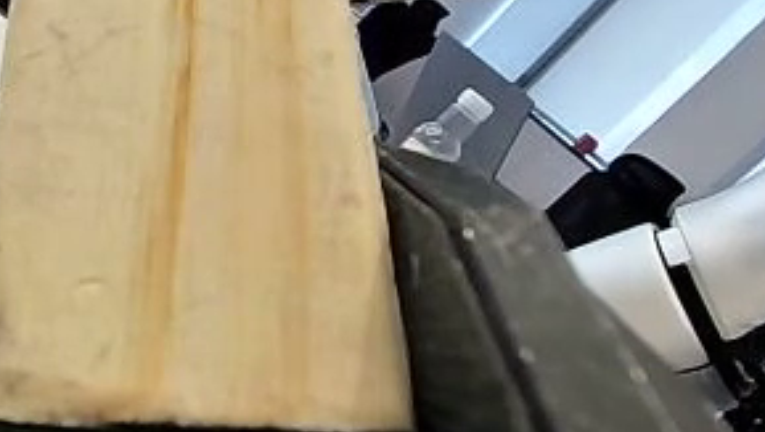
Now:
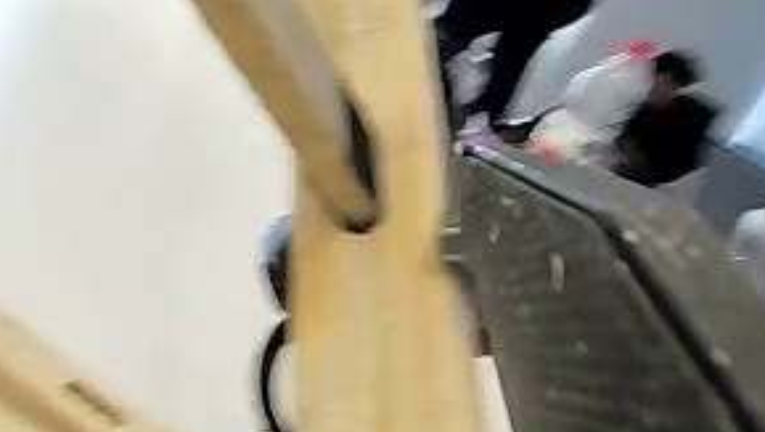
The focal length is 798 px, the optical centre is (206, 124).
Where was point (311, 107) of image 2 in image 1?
moved
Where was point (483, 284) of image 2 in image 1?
on the gripper
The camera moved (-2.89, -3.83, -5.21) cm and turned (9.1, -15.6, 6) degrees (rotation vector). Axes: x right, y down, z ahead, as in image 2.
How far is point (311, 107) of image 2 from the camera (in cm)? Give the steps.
In image 1: it moved, so can't triangulate
Depth ~ 16.2 cm
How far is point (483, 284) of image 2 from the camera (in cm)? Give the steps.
In image 1: it moves with the camera, so can't triangulate
Depth ~ 8.7 cm
